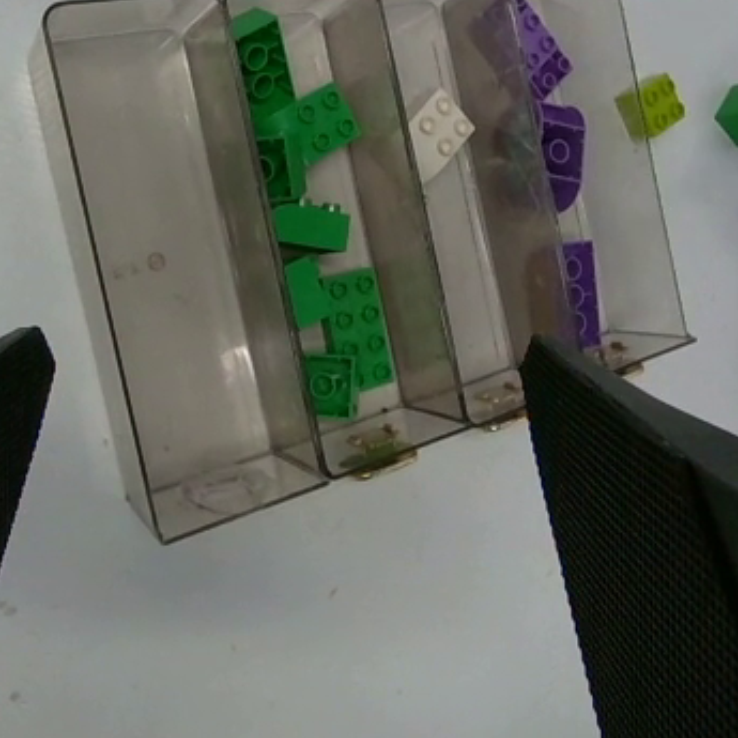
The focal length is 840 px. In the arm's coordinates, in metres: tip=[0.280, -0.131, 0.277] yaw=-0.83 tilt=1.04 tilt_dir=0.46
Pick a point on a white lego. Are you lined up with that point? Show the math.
White lego: at (439, 129)
Spot straight below the gripper: (59, 329)
Gap right in the image ≈ 0.193 m
Gap up in the image ≈ 0.111 m
Image right, in the arm's axes = (cos(yaw), sin(yaw)) = (cos(-0.83), sin(-0.83)) = (0.675, -0.738)
Image up, in the arm's axes = (-sin(yaw), cos(yaw)) = (0.738, 0.675)
Move = gap right × image right + gap up × image up = 0.193 × (0.675, -0.738) + 0.111 × (0.738, 0.675) = (0.212, -0.068) m
New position = tip + move = (0.280, -0.131) + (0.212, -0.068) = (0.492, -0.199) m
Length of the move = √(0.212² + (-0.068)²) = 0.223 m
Lined up (within 0.02 m)? 0.223 ≥ 0.02, so no
